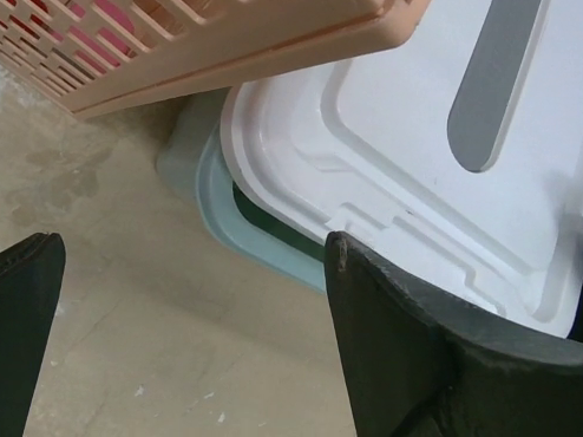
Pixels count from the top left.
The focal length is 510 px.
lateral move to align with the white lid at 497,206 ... 13.6 cm right
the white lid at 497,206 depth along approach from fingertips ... 5.9 cm
